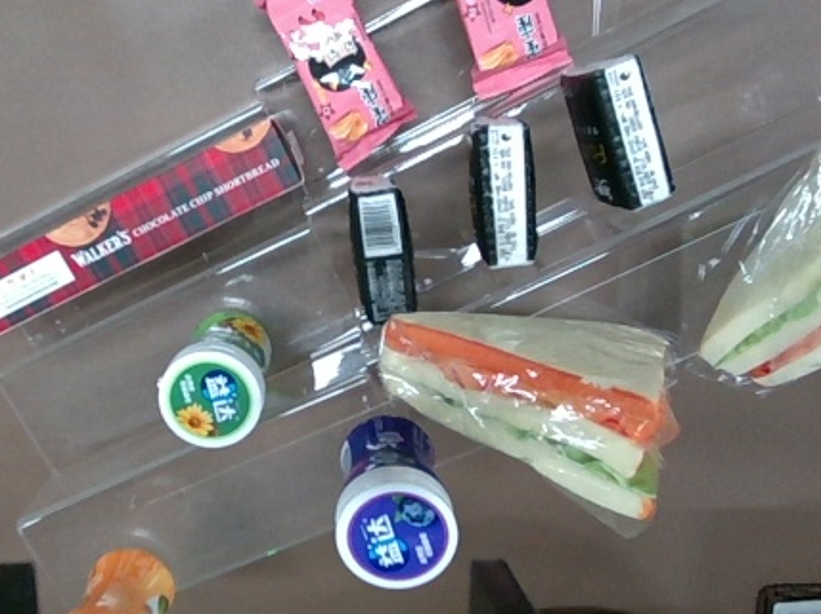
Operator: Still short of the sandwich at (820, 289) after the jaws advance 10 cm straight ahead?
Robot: yes
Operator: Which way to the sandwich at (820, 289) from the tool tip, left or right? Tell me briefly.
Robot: Confirmed: right.
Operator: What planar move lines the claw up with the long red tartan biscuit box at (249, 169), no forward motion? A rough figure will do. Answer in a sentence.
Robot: Move 2 cm to the left and 10 cm up to align with the long red tartan biscuit box at (249, 169).
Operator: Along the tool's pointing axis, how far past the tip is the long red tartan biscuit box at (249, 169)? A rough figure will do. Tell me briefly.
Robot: Around 27 cm forward.
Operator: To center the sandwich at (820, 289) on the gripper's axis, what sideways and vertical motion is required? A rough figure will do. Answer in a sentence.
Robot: Aligning the claw with the sandwich at (820, 289) in the gripper's frame takes 23 cm to the right and 4 cm up.
